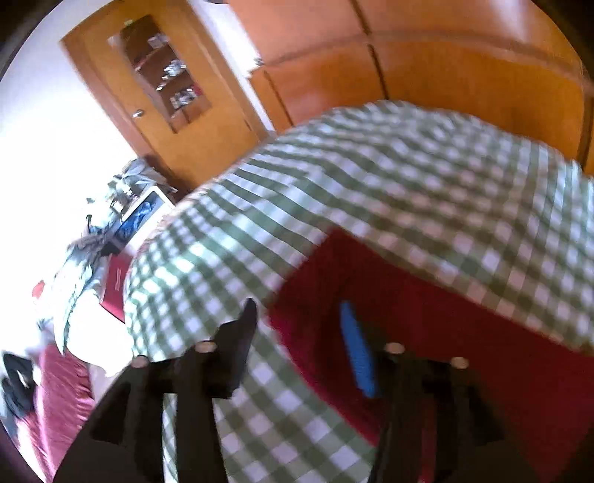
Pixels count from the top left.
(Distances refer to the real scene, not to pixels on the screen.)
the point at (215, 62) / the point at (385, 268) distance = 2.06 metres.
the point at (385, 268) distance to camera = 0.16 metres.
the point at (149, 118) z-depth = 1.32 metres.
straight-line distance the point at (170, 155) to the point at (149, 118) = 0.39 metres.
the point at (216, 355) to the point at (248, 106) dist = 2.09 metres.
